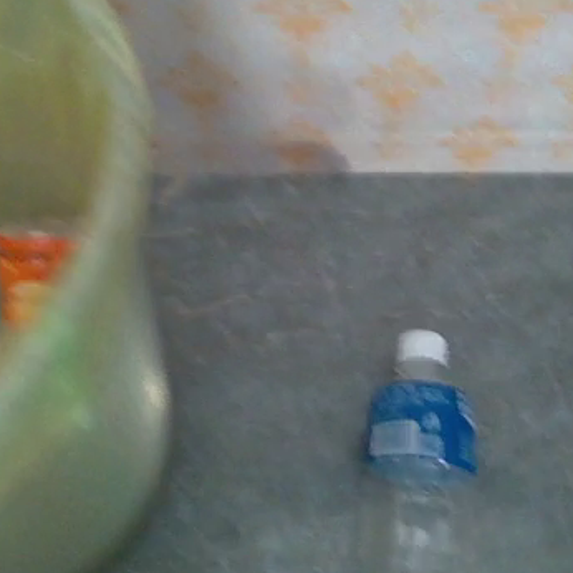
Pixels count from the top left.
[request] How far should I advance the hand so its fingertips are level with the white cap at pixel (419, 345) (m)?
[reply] Around 0.284 metres forward.
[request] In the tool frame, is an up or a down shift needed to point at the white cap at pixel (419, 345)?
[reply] Move the gripper down.
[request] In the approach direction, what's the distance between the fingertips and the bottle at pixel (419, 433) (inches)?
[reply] Around 8.7 inches to go.
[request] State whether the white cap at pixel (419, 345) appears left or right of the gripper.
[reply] Pretty sure it's right.
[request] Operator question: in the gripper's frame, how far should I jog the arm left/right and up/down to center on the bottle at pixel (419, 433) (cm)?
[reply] It's 8.2 centimetres to the right and 16.8 centimetres down.
